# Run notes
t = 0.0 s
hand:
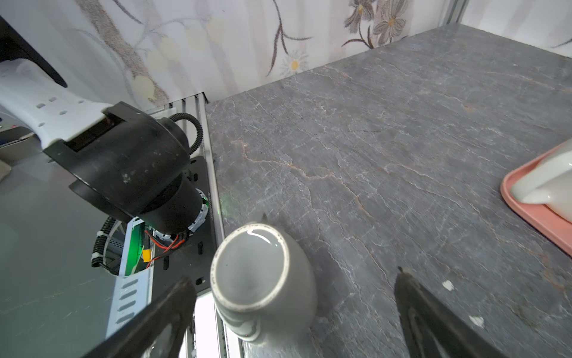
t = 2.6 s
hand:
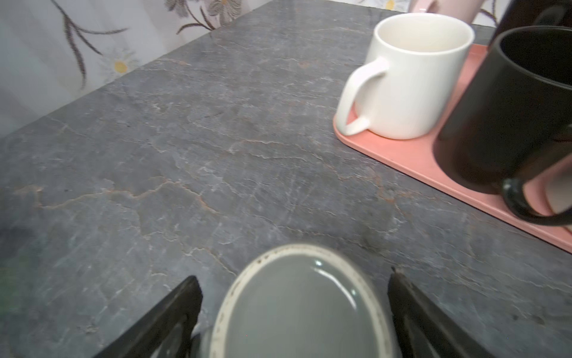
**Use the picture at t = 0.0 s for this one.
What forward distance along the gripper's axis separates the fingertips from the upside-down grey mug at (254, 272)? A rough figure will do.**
1 in.

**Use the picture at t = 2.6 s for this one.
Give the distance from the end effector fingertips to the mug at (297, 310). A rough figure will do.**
1 in.

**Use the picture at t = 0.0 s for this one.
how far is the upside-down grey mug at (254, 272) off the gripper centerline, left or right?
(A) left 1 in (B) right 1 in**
A

